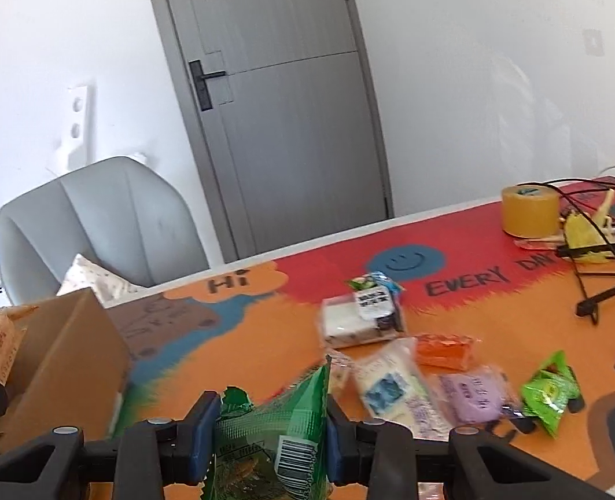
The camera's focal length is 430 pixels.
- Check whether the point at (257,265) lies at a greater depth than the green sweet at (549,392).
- yes
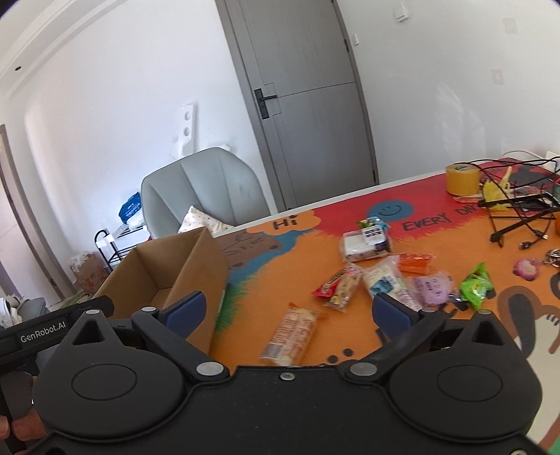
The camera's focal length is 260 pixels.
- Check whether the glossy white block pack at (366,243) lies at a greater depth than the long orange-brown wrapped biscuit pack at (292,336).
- yes
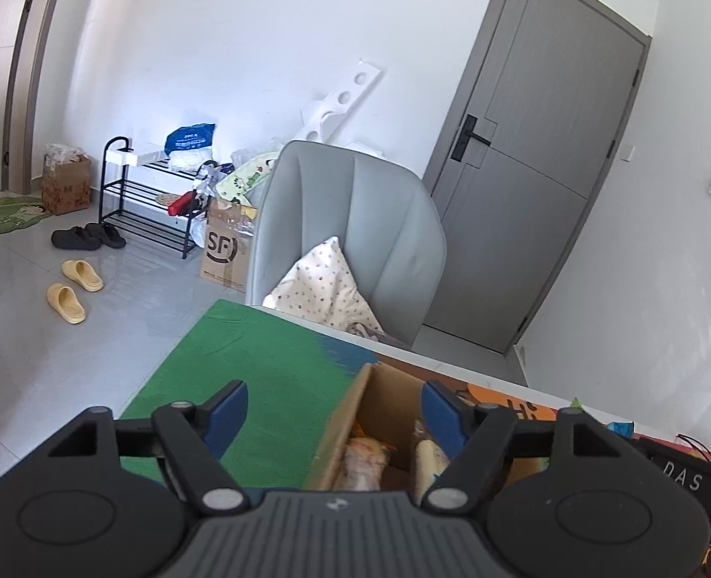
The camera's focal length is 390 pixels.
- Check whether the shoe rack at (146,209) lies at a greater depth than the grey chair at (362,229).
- yes
